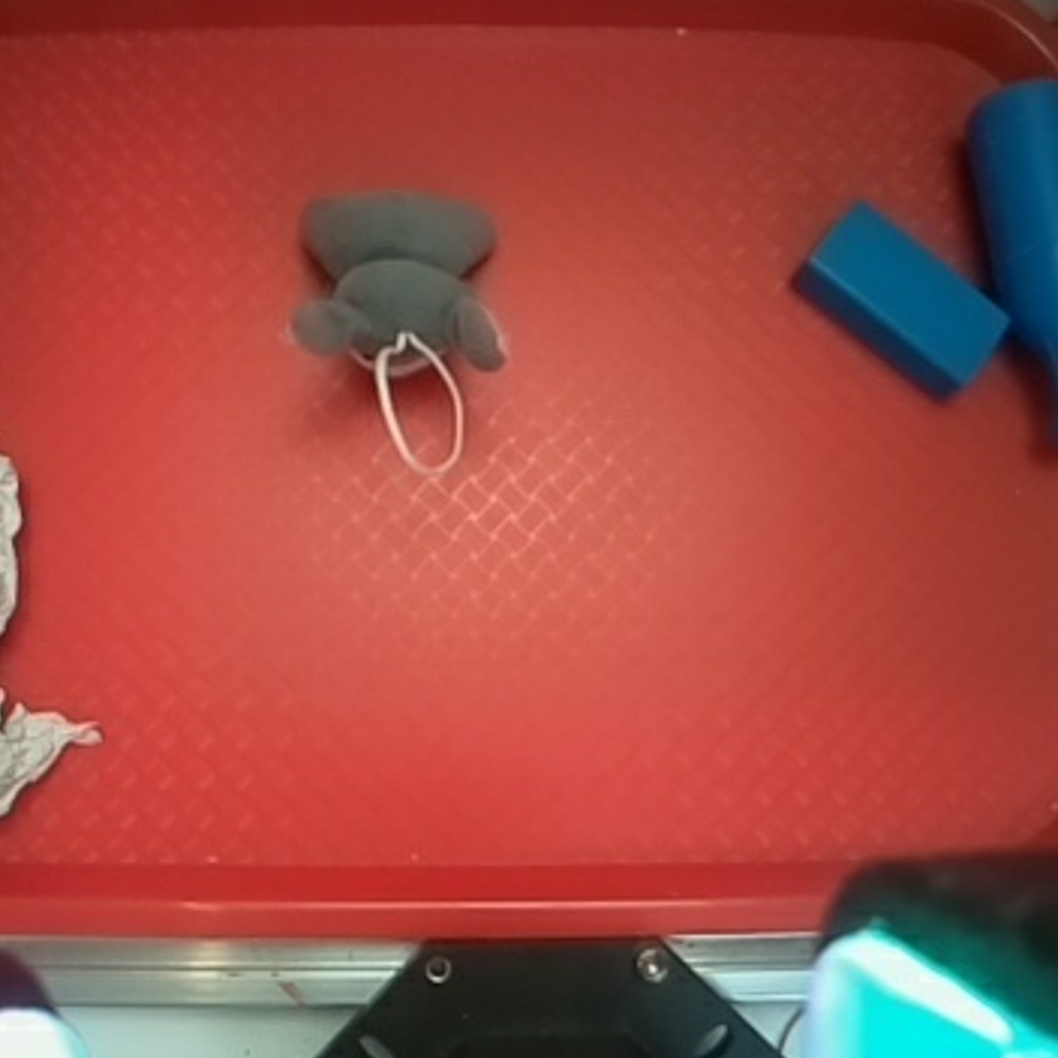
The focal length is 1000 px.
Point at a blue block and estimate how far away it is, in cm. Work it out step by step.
Pixel: (903, 299)
Opposite edges: (821, 238), (983, 362)
Span in pixels = √((983 - 821)² + (362 - 238)²) = 204 px
True span ≈ 6.5 cm
Distance from the camera = focal length · true span / span in pixels = 1000 · 6.5 / 204 = 31.9 cm
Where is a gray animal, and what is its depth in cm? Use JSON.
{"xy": [398, 272], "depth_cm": 29.2}
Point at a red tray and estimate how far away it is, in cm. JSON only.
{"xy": [452, 734], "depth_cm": 30.7}
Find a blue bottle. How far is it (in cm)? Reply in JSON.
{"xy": [1050, 247], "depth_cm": 29.5}
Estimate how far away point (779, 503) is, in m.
0.314
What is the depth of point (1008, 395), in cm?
31.8
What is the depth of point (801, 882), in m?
0.296
